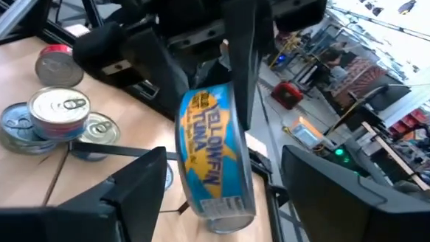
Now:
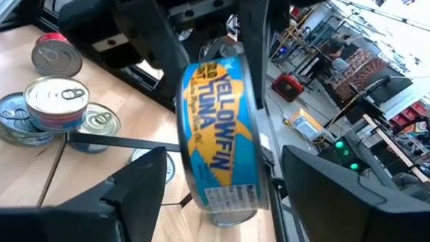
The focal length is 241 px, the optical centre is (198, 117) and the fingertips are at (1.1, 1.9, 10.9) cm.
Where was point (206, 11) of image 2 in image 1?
[201, 40]
